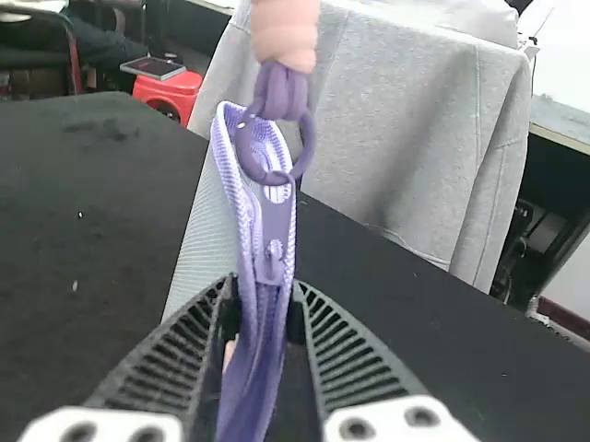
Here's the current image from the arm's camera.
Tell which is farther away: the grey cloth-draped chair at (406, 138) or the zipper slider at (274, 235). grey cloth-draped chair
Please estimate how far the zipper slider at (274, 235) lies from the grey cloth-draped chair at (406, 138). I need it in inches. 20.6
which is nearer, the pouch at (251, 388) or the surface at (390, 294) pouch at (251, 388)
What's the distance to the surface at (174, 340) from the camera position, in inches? 4.2
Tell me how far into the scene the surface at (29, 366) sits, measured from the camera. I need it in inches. 11.1
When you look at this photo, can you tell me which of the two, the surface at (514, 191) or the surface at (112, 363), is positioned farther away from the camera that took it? surface at (514, 191)
